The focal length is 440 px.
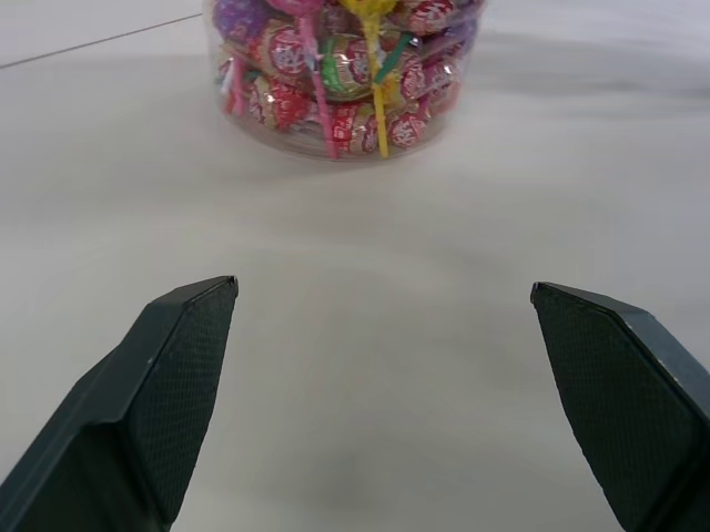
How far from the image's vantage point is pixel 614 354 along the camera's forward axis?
71 mm

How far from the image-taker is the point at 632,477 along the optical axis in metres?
0.066

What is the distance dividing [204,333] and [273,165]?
0.503 ft

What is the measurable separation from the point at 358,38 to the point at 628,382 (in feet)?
0.511

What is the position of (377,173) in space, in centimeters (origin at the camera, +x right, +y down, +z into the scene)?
(1.2, -4.8, 22.1)

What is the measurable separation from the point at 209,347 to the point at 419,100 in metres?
0.162

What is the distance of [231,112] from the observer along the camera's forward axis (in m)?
0.224

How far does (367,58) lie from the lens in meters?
0.177

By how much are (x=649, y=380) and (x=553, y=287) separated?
34mm

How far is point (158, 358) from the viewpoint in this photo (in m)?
0.063

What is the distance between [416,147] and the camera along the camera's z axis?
0.235 meters

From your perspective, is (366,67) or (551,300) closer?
(551,300)

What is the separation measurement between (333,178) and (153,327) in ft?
0.520

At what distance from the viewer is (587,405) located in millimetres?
78

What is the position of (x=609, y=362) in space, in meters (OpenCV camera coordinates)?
(0.042, 0.016, 0.072)

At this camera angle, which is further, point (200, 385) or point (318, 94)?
point (318, 94)

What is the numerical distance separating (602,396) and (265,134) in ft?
0.624

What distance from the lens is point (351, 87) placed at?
0.185m

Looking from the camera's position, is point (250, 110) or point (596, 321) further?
point (250, 110)

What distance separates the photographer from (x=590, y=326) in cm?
7.9

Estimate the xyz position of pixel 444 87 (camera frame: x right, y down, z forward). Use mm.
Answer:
(42, -85, 205)
